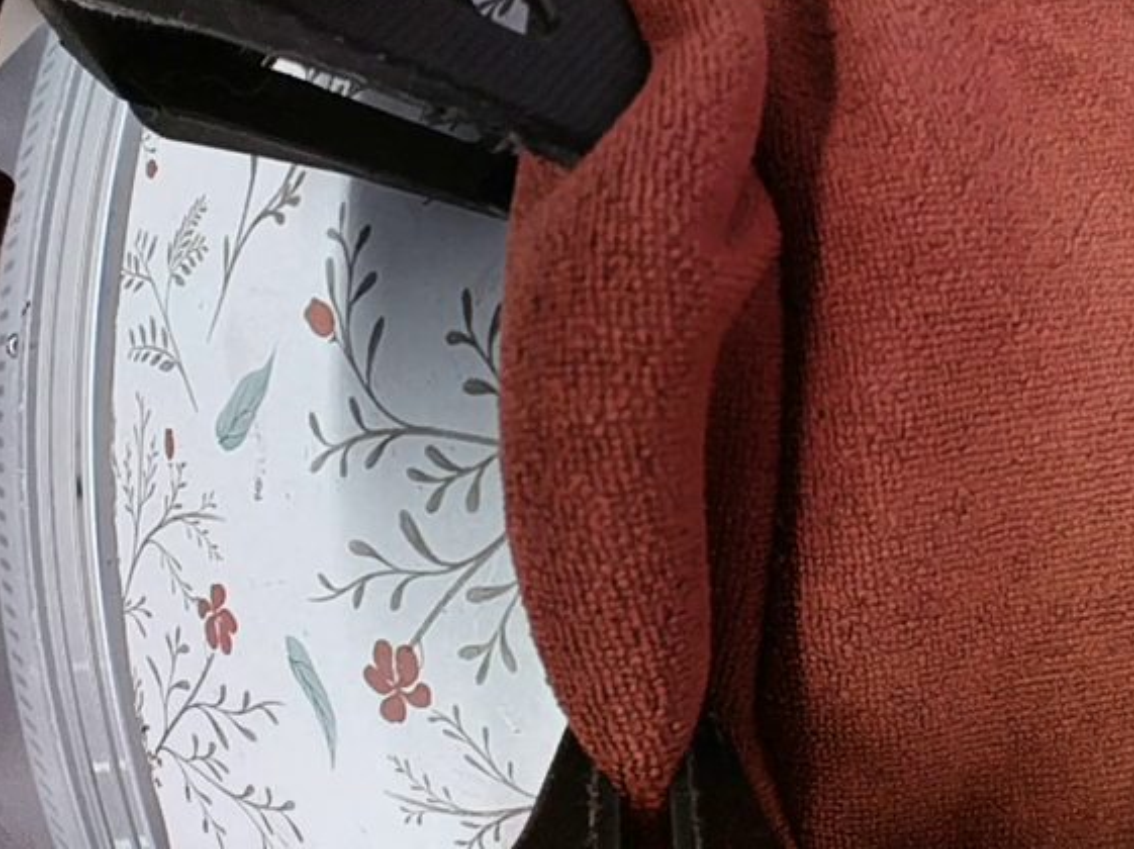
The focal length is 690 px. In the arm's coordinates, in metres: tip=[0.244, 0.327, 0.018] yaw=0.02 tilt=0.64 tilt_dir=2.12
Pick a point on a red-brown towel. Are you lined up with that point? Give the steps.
Red-brown towel: pixel (892, 322)
Where the gripper would land if lowered vertically: (659, 699)
Error right in the image: about 0.035 m
Error up in the image: about 0.055 m
Image right, in the arm's axes = (cos(yaw), sin(yaw)) = (cos(0.02), sin(0.02)) = (1.000, 0.020)
Image up, in the arm's axes = (-sin(yaw), cos(yaw)) = (-0.020, 1.000)
Move = error right * image right + error up * image up = 0.035 * (1.000, 0.020) + 0.055 * (-0.020, 1.000) = (0.034, 0.056) m
Goal = tip + move = (0.244, 0.327) + (0.034, 0.056) = (0.278, 0.383) m
Distance to move = sqrt(0.034^2 + 0.056^2) = 0.066 m
Lined up (within 0.02 m)? 0.066 >= 0.02, so no
